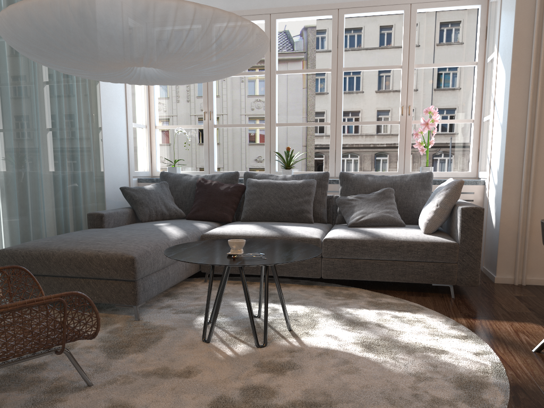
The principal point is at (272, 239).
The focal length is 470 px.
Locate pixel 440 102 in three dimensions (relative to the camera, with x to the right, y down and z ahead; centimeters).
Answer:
(1911, -1553, 5324)

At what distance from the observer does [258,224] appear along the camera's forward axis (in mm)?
3946

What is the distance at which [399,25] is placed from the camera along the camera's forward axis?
54.0 m

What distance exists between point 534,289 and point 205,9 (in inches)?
121

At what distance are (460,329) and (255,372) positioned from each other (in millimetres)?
1273

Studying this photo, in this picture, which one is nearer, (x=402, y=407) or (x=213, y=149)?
(x=402, y=407)

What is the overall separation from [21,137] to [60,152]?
43 centimetres

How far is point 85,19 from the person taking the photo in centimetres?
207

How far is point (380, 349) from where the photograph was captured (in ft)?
7.70

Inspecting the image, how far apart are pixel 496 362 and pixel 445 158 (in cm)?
5561

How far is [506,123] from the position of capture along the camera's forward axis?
3629 mm

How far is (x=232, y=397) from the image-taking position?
1861 millimetres

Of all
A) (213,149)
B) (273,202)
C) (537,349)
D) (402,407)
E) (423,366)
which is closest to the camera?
(402,407)

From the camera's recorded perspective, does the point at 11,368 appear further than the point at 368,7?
No

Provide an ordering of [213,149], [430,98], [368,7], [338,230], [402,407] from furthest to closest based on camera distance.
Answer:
[430,98] > [213,149] > [368,7] > [338,230] > [402,407]

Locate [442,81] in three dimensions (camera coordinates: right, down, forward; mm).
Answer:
(19214, -17750, 52850)

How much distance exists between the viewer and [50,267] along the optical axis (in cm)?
285

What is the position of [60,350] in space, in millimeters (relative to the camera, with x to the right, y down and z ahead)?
(-811, 429, 1805)

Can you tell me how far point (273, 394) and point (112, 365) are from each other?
78cm

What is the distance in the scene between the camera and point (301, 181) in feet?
13.9

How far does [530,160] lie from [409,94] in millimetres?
1437

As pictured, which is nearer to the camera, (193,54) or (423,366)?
(423,366)

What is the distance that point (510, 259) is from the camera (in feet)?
12.2
